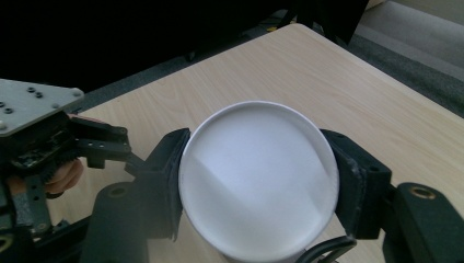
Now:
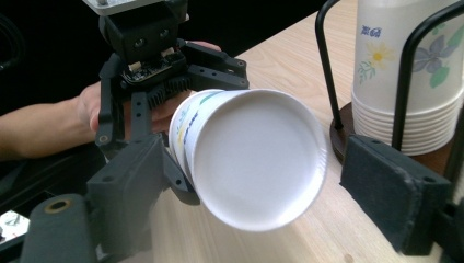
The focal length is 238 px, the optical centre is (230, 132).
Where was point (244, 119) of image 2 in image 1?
moved
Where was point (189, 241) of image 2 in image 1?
out of view
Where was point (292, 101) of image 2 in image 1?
moved
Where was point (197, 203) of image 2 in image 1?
moved
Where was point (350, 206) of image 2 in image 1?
out of view
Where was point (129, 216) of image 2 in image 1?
on the gripper
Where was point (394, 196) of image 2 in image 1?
on the gripper
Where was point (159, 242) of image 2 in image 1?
out of view
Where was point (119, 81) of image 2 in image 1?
moved
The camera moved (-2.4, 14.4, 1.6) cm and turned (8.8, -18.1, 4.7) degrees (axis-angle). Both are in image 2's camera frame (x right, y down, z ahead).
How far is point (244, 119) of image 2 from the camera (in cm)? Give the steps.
Same point in image 1: it moved, so can't triangulate
Depth by eye: about 8.7 cm
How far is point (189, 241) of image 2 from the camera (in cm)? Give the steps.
Same point in image 1: out of view, so can't triangulate
Depth by eye: about 22.4 cm
